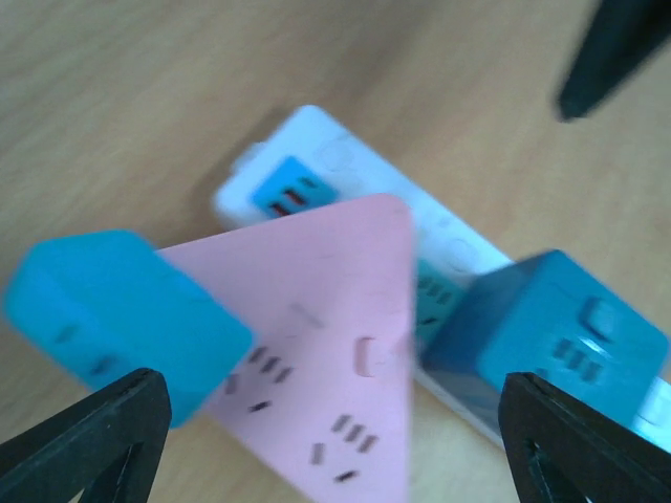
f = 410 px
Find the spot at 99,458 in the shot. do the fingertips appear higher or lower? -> higher
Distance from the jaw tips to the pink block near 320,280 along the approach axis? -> approximately 7.2 cm
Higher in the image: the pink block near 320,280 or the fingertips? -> the pink block near 320,280
